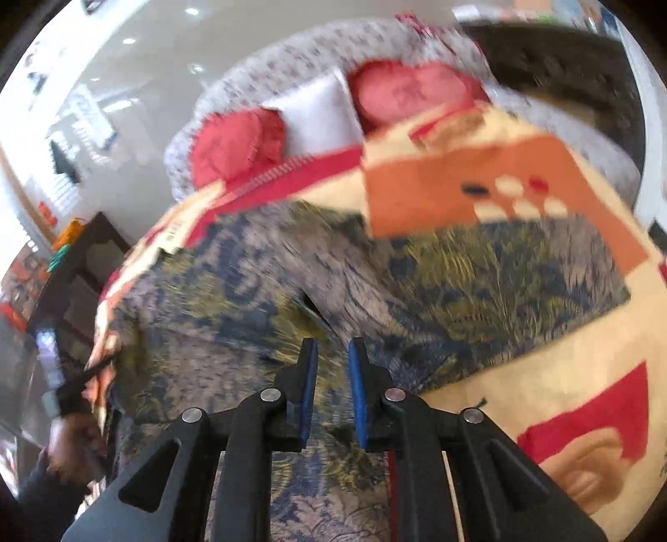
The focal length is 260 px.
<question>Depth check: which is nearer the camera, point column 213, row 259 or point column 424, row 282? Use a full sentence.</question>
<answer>Weighing point column 213, row 259 against point column 424, row 282 for camera distance, the nearer is point column 424, row 282.</answer>
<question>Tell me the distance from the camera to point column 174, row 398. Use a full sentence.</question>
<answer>The camera sees point column 174, row 398 at a depth of 0.230m.</answer>
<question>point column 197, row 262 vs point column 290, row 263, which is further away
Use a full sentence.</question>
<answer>Measured from the camera, the farther of point column 197, row 262 and point column 290, row 263 is point column 197, row 262.</answer>
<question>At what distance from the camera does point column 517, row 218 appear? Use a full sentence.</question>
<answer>Point column 517, row 218 appears at a camera distance of 0.209m.</answer>
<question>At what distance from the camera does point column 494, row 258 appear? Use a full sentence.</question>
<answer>The depth at point column 494, row 258 is 0.199m.</answer>
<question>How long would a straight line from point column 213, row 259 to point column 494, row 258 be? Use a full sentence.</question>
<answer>The segment joining point column 213, row 259 and point column 494, row 258 has a length of 0.316m.</answer>
